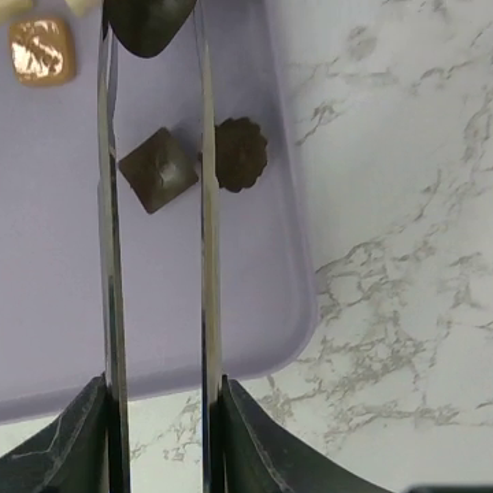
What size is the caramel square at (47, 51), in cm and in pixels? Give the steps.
Physical size ≈ 2.6 cm
Endpoints: (11, 56), (72, 49)
Size in the image = sqrt((72 - 11)^2 + (56 - 49)^2) = 61 px
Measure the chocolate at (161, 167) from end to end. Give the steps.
Physical size ≈ 2.7 cm
Endpoints: (131, 188), (184, 152)
Size in the image = sqrt((184 - 131)^2 + (188 - 152)^2) = 64 px
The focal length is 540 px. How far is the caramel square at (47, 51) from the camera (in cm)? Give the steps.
Distance from the camera = focal length * physical size / size in the image = 540 * 2.6 / 61 = 23.0 cm
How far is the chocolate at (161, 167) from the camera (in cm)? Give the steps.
Distance from the camera = focal length * physical size / size in the image = 540 * 2.7 / 64 = 22.8 cm
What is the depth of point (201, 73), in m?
0.229
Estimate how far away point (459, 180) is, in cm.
24.3
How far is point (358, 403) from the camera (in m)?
0.287
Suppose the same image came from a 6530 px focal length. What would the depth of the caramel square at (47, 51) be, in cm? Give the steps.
Distance from the camera = focal length * physical size / size in the image = 6530 * 2.6 / 61 = 278.3 cm
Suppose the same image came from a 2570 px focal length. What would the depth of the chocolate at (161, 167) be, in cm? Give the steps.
Distance from the camera = focal length * physical size / size in the image = 2570 * 2.7 / 64 = 108.4 cm
